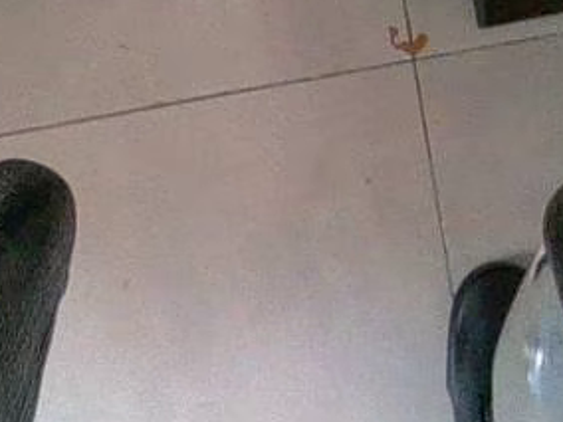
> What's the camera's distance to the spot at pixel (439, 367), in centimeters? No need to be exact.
Roughly 59 cm.
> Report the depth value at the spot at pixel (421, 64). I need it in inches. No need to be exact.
Roughly 23 in.
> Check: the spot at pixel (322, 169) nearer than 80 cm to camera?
Yes.
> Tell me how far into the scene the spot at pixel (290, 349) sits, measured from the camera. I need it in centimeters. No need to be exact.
Roughly 60 cm.
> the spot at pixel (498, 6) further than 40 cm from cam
Yes.
